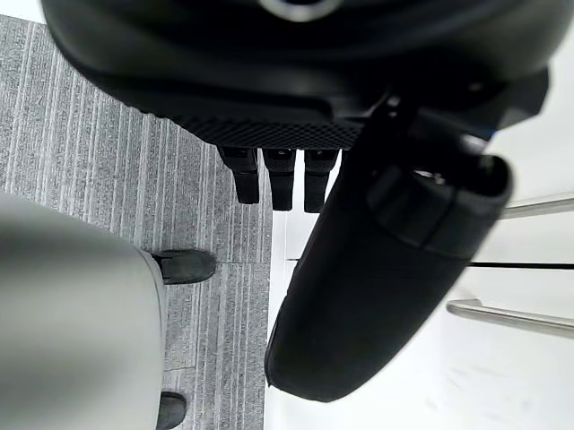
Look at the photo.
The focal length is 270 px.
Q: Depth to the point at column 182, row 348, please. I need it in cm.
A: 54
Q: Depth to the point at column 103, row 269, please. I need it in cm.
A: 17
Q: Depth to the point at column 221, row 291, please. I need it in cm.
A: 58
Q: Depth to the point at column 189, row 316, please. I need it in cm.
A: 55
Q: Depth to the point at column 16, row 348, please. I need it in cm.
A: 14
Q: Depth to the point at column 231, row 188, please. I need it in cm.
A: 61
